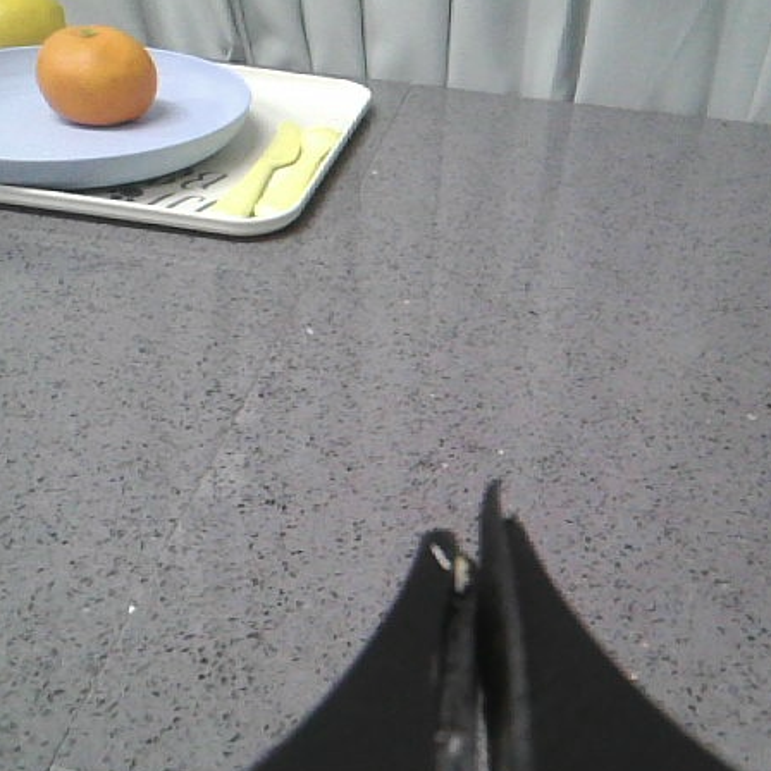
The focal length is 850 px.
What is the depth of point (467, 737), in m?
0.085
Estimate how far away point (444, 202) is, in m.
0.552
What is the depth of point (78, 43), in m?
0.553
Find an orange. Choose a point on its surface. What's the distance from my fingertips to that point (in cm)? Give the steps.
Where the fingertips would meet: pixel (481, 593), depth ≈ 11.7 cm
Orange: pixel (95, 71), depth ≈ 55.0 cm
Forward = object depth − fingertip depth = 55.0 − 11.7 = 43.3 cm
Right of the fingertips ≈ -23.7 cm
Down from the fingertips ≈ -21.8 cm
Straight-line distance = √(forward² + right² + down²) = √(43.3² + (-23.7)² + (-21.8)²) = 54.0 cm
